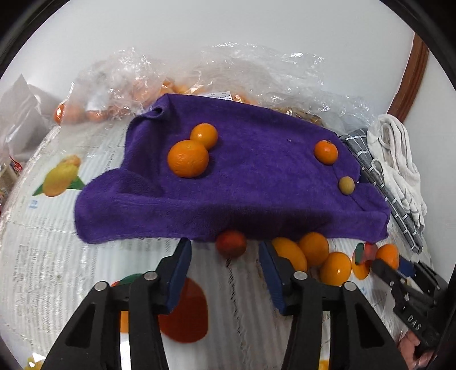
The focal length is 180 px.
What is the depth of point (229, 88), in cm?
26.2
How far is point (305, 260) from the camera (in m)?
0.119
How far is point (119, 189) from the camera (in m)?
0.106
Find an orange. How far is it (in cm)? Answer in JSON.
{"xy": [189, 157], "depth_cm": 15.3}
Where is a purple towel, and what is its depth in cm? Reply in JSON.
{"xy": [263, 185], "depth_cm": 18.8}
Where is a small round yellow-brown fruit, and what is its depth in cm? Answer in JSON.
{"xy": [345, 183], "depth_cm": 20.9}
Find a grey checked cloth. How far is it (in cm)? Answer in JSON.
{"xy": [355, 140], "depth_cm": 30.3}
